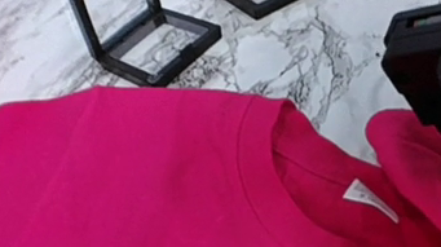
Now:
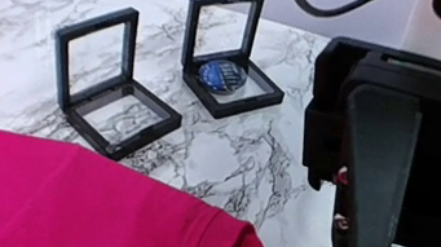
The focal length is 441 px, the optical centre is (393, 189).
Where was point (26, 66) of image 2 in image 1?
[53, 35]
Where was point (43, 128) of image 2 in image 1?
[82, 84]
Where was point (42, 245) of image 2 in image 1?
[101, 193]
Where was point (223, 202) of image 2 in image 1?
[282, 97]
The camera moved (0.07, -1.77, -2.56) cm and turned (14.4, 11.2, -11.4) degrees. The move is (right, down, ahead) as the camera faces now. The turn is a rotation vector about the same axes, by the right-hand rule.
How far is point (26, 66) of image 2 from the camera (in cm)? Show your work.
In image 1: (53, 35)
Lens distortion: too large to triangulate
Depth by eye ≈ 29.1 cm
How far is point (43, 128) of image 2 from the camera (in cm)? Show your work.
In image 1: (82, 84)
Lens distortion: too large to triangulate
Depth by eye ≈ 25.6 cm
